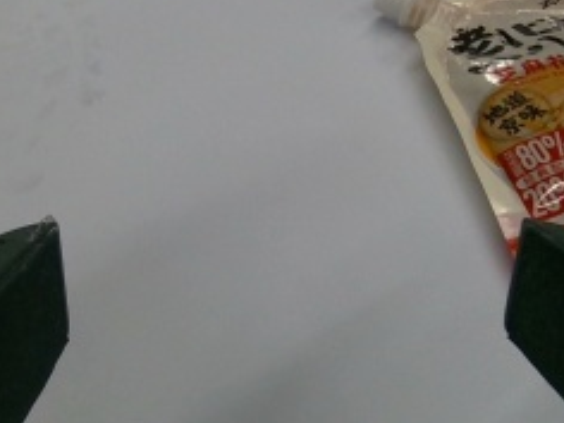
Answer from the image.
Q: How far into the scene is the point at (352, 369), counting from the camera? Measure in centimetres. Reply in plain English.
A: Relative to the camera, the point at (352, 369) sits at a depth of 15.6 centimetres.
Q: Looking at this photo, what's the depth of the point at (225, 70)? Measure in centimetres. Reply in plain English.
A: From the lens, the point at (225, 70) is about 24.6 centimetres away.
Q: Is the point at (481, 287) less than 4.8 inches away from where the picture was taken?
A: No.
